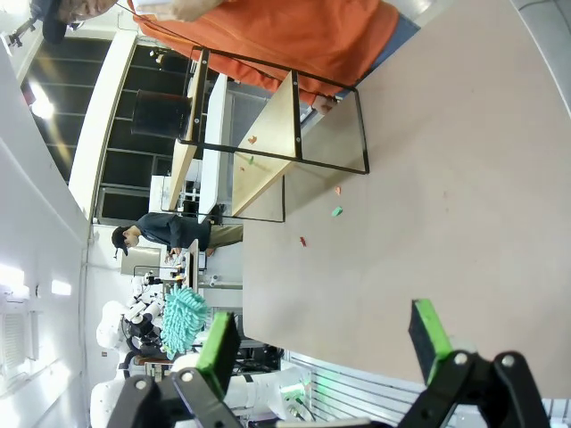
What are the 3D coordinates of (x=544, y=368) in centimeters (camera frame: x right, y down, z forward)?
(30.0, 17.3, 25.5)

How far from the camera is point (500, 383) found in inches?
3.28

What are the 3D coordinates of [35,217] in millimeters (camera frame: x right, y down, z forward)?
(-2604, -31, 2613)

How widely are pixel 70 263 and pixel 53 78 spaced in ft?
11.45

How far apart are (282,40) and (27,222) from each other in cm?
313.1

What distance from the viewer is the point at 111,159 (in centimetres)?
498.8

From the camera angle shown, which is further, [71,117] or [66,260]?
[71,117]

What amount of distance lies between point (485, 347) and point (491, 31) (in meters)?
0.45

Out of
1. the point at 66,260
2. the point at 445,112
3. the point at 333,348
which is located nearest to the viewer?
the point at 445,112

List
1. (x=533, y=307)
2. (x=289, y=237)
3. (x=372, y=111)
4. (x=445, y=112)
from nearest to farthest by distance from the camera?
(x=533, y=307) < (x=445, y=112) < (x=372, y=111) < (x=289, y=237)

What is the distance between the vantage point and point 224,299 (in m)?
3.16

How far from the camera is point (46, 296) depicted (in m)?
2.97

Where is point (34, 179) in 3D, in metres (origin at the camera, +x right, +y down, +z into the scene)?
(-2.514, -0.404, 2.488)

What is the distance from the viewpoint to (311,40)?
0.65 metres

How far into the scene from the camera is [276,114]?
637 millimetres

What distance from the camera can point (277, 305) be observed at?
37.56 inches

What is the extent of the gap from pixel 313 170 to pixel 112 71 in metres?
5.78

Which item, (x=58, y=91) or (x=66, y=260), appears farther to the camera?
(x=58, y=91)

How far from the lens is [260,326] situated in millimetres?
1065

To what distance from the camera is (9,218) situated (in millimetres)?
2041

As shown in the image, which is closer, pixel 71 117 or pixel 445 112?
pixel 445 112

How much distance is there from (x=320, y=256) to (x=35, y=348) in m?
3.36

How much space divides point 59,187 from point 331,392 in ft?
12.81
